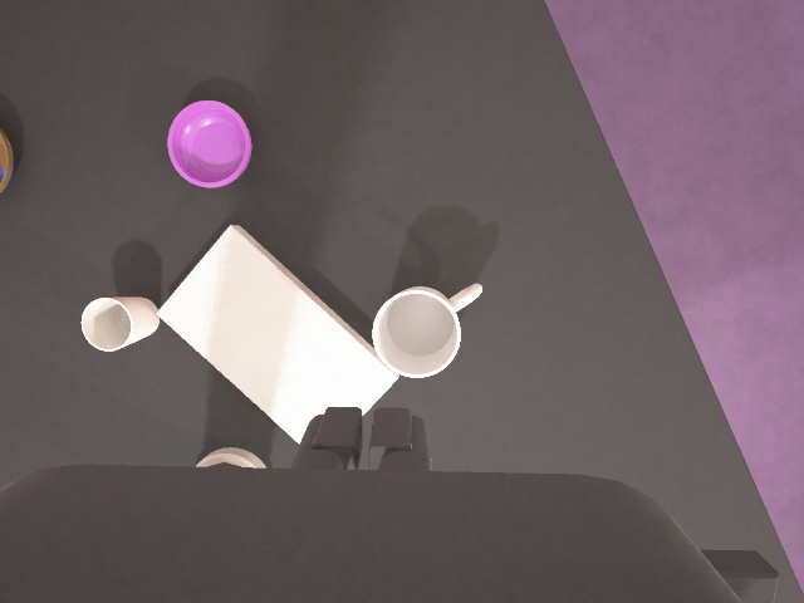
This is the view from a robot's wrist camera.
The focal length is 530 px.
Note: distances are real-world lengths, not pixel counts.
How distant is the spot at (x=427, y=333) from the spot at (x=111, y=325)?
0.334 m

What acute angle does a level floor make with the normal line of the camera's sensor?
83°

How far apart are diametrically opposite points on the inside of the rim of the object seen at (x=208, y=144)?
0.075 m

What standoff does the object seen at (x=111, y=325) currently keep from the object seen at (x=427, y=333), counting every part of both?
0.239 m

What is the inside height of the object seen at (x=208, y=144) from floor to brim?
0.020 m

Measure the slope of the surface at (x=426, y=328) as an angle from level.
0°

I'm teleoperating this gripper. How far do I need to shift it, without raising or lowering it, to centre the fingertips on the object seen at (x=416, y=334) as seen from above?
0.028 m

